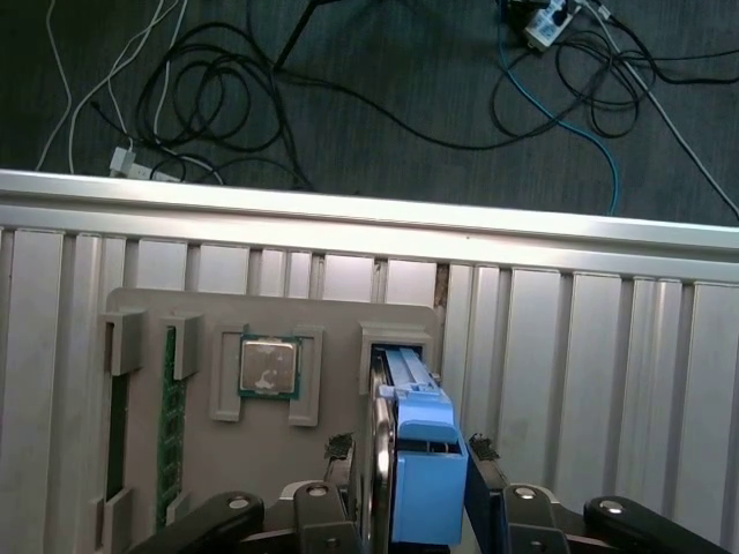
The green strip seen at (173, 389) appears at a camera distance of 26 cm.
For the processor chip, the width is 3 cm.
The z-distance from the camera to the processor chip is 27 cm.
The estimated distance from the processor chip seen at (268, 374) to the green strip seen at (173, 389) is 6 cm.
